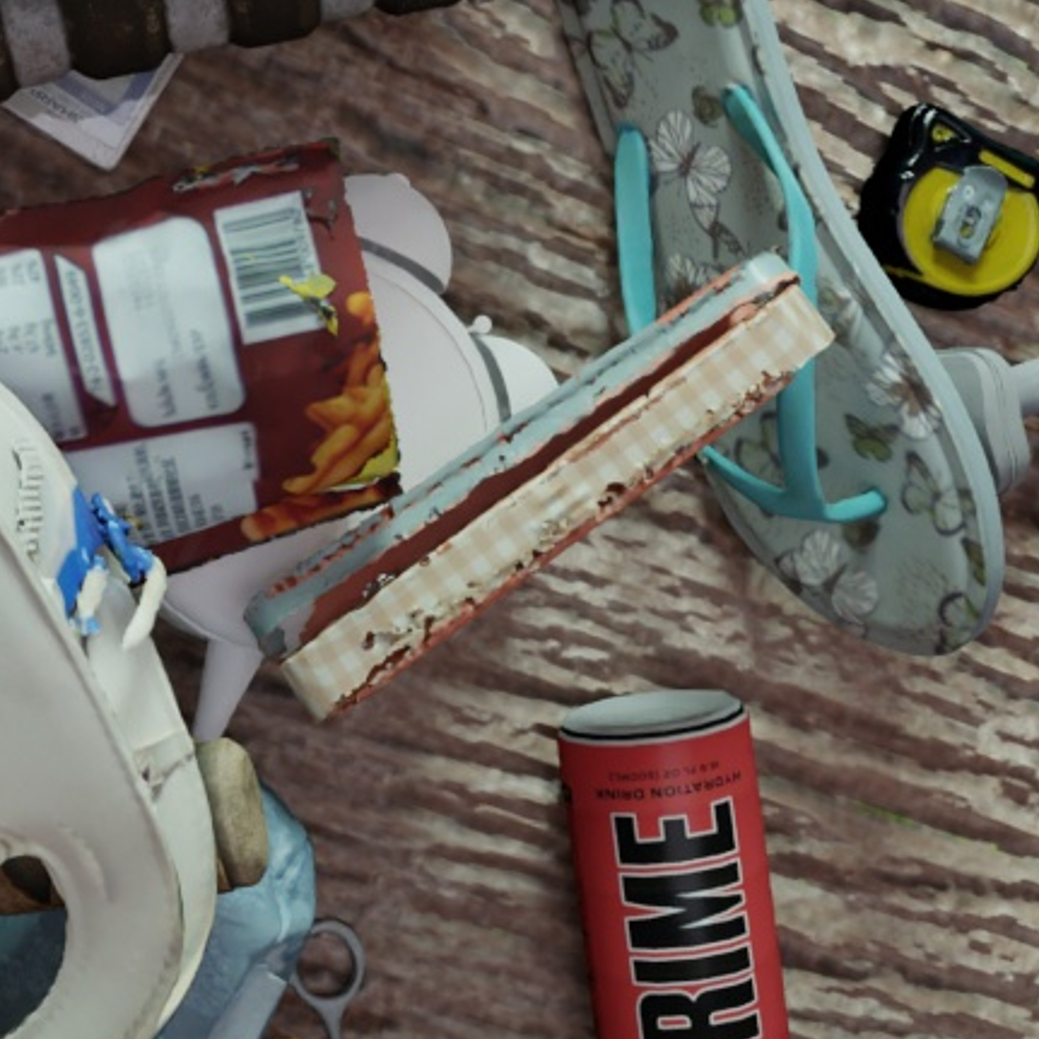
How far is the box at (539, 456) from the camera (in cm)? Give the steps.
Endpoints: (281, 669), (802, 291)
Actual span ~ 18.1 cm
Apparent span = sqrt((802 - 281)**2 + (669 - 291)**2) = 644 px
Focal length ~ 2210 px
Depth = focal length * actual span / apparent span = 2210 * 18.1 / 644 = 62.1 cm
